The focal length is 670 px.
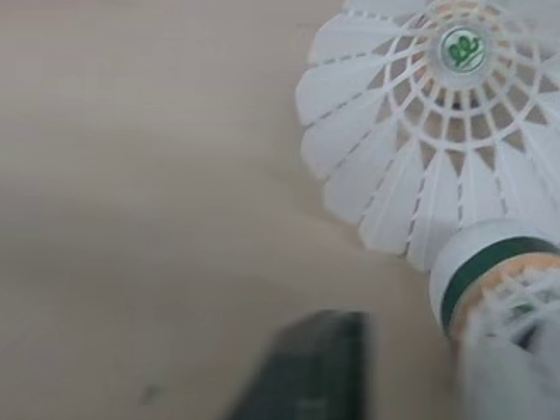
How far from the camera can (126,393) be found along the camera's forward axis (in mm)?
117

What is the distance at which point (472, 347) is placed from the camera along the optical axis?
0.11 meters

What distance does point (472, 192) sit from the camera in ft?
0.47

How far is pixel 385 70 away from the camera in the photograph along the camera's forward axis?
15.2 cm

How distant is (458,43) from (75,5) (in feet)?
0.46

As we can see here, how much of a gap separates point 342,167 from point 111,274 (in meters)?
0.05

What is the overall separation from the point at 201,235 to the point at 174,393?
0.04 m

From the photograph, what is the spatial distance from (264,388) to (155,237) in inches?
3.24

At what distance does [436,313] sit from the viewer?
0.13 meters

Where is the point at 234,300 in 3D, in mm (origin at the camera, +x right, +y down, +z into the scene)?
(-9, 18, 134)

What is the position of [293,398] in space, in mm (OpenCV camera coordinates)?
(1, 19, 67)

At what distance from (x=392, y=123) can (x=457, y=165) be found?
1.7cm

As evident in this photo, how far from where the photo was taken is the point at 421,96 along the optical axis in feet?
0.49

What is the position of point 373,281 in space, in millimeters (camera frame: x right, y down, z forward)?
(20, 15, 137)

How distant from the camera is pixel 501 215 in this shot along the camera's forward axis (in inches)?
5.53

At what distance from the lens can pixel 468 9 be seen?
0.503 ft

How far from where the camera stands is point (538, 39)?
0.15 meters
